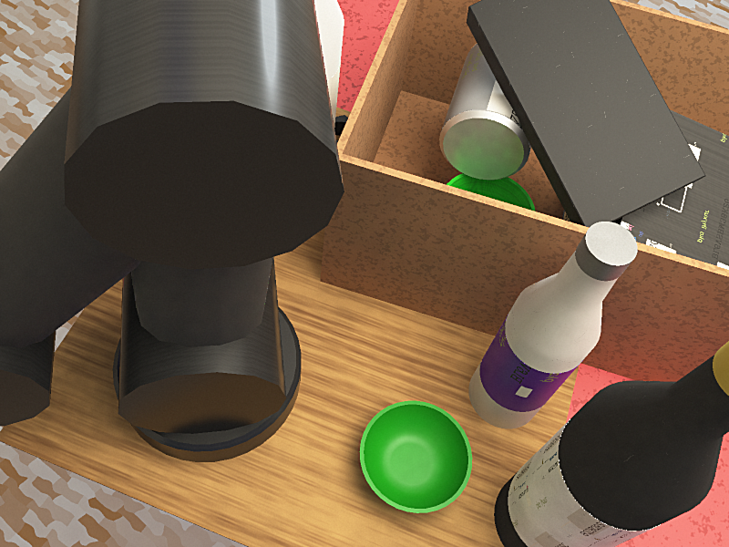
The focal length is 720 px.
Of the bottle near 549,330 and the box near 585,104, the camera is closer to the bottle.
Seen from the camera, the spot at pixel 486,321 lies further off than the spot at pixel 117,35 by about 34.8 cm.
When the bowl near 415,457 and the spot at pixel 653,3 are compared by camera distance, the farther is the spot at pixel 653,3.
